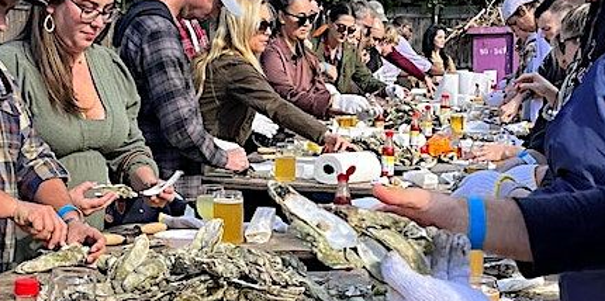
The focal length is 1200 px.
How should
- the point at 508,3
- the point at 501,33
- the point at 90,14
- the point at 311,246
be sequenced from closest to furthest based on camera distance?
1. the point at 311,246
2. the point at 90,14
3. the point at 508,3
4. the point at 501,33

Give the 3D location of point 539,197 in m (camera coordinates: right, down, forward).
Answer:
(0.47, 0.09, 2.40)

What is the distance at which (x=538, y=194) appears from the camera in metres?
2.53

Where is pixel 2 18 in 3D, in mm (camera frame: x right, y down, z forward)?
(-1023, -447, 4044)

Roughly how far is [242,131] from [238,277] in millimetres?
4087

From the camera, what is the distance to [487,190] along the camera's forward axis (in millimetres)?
4031

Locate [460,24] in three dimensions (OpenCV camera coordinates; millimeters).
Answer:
(2529, -2018, 19374)

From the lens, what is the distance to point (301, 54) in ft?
30.4

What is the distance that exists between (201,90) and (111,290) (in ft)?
12.7

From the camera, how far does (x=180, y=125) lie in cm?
572

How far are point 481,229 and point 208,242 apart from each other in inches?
50.4

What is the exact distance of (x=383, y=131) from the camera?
317 inches

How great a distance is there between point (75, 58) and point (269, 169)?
6.21 feet

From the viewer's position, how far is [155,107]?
18.8 ft

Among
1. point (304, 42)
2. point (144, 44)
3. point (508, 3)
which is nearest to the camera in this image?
point (144, 44)

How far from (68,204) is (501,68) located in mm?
10337

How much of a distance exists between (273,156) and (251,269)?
12.4 ft

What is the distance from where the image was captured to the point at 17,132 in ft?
13.6

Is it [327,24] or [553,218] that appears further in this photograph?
[327,24]

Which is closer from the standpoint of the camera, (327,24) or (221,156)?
(221,156)

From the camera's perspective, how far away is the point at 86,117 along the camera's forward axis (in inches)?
193

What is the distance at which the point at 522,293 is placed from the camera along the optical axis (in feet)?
11.6

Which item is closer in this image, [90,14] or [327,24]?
[90,14]
